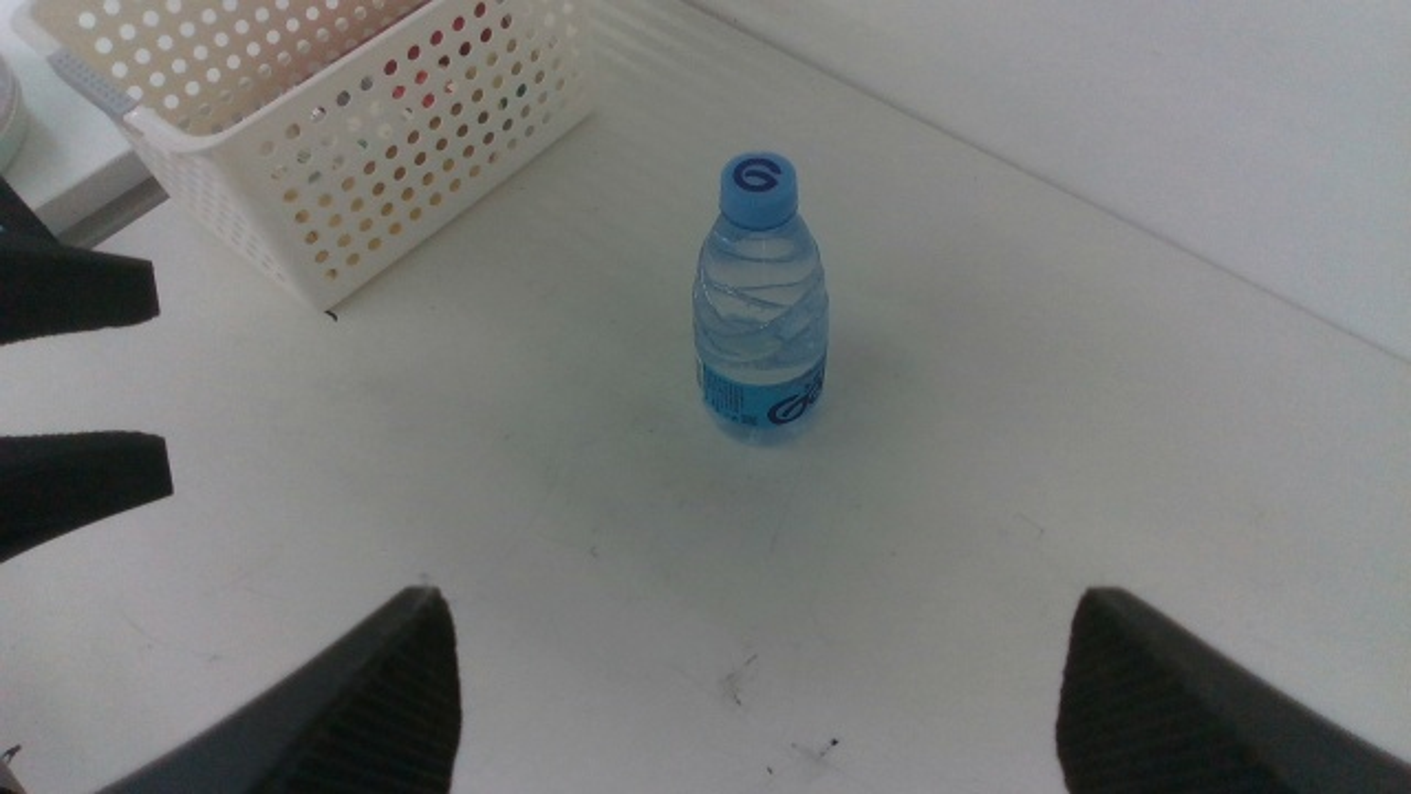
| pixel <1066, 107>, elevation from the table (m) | 0.058 |
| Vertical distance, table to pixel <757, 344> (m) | 0.088 |
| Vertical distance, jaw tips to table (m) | 0.344 |
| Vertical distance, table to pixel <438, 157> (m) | 0.056 |
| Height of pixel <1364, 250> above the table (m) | 0.056 |
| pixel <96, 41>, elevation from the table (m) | 0.120 |
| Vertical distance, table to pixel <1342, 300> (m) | 0.018 |
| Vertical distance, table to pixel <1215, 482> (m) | 0.000 |
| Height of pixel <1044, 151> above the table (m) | 0.019 |
